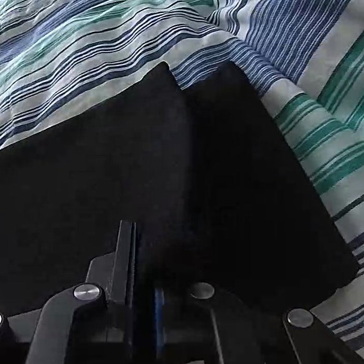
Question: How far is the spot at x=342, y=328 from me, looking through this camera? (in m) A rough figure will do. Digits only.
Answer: 0.12

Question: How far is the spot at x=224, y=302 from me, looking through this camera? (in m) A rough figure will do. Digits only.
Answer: 0.08

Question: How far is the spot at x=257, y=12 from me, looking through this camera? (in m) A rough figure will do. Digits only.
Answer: 0.17

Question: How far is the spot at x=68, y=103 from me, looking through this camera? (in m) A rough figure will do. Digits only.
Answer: 0.21

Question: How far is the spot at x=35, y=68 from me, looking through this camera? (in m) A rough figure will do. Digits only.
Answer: 0.24

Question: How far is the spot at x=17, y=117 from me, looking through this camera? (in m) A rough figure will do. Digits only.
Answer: 0.22

